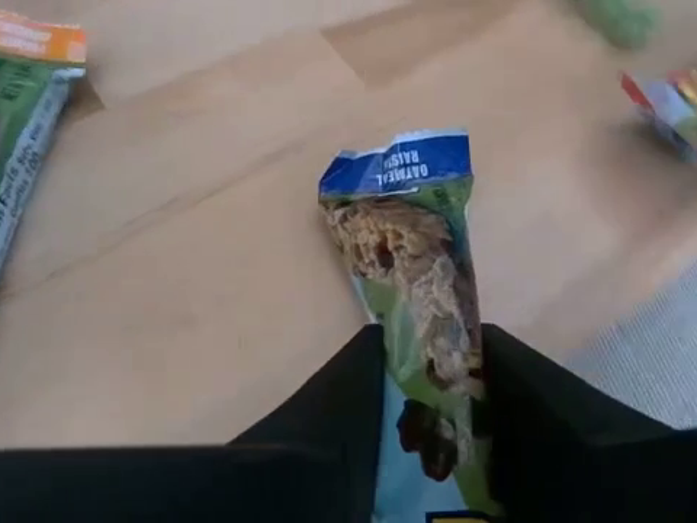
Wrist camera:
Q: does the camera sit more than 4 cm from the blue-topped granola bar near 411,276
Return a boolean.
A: True
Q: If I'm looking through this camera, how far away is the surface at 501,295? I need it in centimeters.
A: 12.5 cm
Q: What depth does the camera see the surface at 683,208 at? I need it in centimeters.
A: 13.8 cm
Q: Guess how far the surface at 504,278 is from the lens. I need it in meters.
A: 0.127 m
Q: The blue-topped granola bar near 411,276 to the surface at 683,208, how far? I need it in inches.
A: 4.0 in
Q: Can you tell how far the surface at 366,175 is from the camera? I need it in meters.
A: 0.111 m
